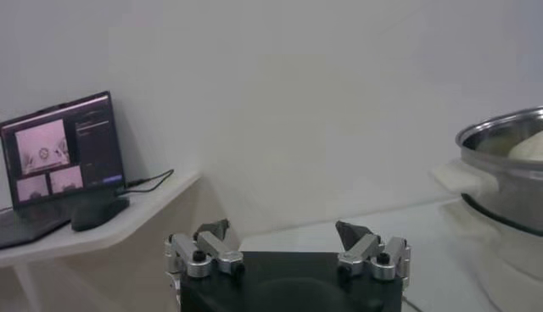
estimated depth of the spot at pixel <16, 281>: 892 mm
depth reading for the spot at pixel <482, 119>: 624 mm
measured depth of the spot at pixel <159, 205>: 538 mm
